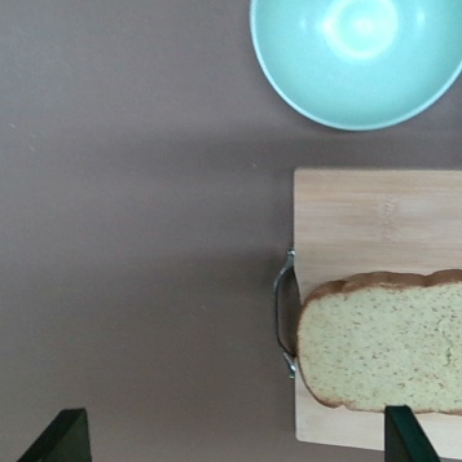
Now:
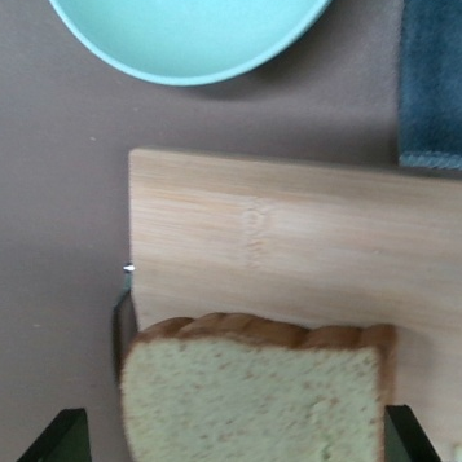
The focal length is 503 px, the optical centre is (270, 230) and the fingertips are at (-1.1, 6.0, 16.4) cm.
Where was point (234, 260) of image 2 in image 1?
[373, 236]
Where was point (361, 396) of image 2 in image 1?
out of view
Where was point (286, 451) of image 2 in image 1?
[421, 356]
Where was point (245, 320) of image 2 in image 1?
[384, 274]
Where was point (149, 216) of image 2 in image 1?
[309, 214]
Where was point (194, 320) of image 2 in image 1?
[346, 280]
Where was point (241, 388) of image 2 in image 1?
[389, 319]
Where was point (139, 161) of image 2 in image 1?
[301, 177]
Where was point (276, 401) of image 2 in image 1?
[414, 324]
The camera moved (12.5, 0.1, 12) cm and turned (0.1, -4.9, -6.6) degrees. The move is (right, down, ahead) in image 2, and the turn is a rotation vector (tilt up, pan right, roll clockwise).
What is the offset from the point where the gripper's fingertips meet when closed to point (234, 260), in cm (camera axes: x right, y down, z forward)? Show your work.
Same point in image 1: (373, 236)
Lens distortion: small
Corrected for the turn = (373, 236) rotated by (-0.1, 4.9, 6.6) degrees = (417, 252)
Parallax in x = 417 - 234 = 183 px
Pixels from centre = 417 - 270 = 147 px
Depth = (focal length * move right - pixels from centre * move ahead) / parallax = (503 * 12.5 - 147 * 12) / 183 = (6287.5 - 1764) / 183 = 4523.5 / 183 = 24.7 cm
Right of the camera = (x - centre x) * depth / focal length = (234 - 270) * 24.7 / 503 = -1.8 cm
Down from the camera = (y - centre y) * depth / focal length = (260 - 230) * 24.7 / 503 = 1.5 cm
Offset = (right, down, depth) - fingertips = (-1.8, 1.5, 24.7) - (-1.1, 6.0, 16.4) = (-0.7, -4.5, 8.3) cm
Would the fingertips close on that exact spot? no
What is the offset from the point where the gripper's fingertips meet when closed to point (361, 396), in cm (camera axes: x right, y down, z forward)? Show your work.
Same point in image 1: out of view, so can't triangulate
Estimated depth ~ 22.4 cm
Right of the camera = (x - centre x) * depth / focal length = (361 - 270) * 22.4 / 503 = 4.1 cm
Down from the camera = (y - centre y) * depth / focal length = (396 - 230) * 22.4 / 503 = 7.4 cm
Offset = (right, down, depth) - fingertips = (4.1, 7.4, 22.4) - (-1.1, 6.0, 16.4) = (5.2, 1.4, 6.0) cm
Would the fingertips close on that exact spot? no
